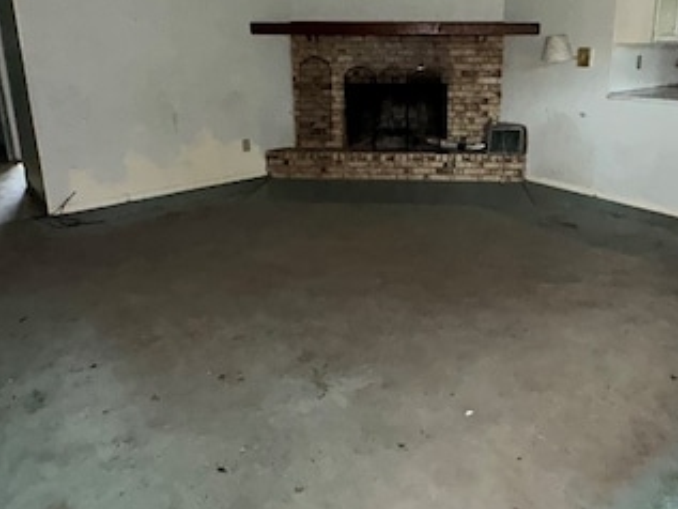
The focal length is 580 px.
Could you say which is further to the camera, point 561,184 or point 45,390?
point 561,184

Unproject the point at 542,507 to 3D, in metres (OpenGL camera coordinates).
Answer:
(0.62, -0.74, -1.79)

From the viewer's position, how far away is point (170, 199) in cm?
491

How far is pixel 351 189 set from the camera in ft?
16.5

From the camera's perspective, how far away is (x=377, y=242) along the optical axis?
3823 millimetres

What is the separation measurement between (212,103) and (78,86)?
106 cm

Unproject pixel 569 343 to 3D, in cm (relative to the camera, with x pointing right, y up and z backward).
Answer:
(104, -38, -256)

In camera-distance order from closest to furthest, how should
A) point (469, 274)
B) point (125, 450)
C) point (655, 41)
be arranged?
point (125, 450), point (469, 274), point (655, 41)

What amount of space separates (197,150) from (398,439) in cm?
367

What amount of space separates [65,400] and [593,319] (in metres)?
2.27

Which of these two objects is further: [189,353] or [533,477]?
[189,353]

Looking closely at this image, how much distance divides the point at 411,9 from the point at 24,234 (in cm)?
353

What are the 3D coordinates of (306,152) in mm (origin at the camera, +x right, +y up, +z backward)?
(-270, 969, -5357)

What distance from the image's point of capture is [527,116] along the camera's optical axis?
16.2 feet

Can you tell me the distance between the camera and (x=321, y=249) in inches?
148

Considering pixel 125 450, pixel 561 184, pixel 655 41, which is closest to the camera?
pixel 125 450

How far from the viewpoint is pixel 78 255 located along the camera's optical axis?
3.81 m

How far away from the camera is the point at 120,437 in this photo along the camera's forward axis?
7.35ft

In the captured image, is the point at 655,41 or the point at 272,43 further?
the point at 272,43

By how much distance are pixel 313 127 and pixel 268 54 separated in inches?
31.1

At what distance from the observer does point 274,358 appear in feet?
8.63

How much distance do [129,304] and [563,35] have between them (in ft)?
12.3

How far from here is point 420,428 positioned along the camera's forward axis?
2.15m
